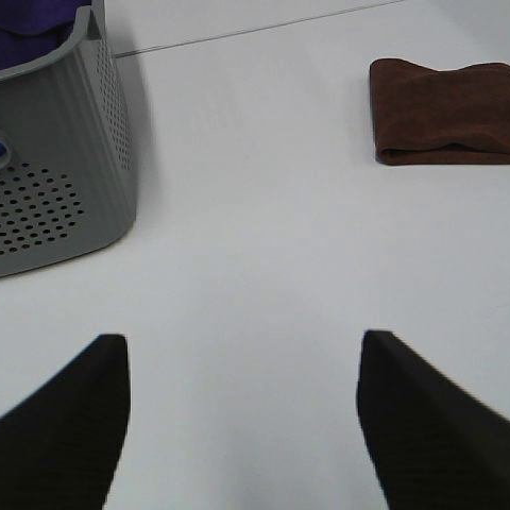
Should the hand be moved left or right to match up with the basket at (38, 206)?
left
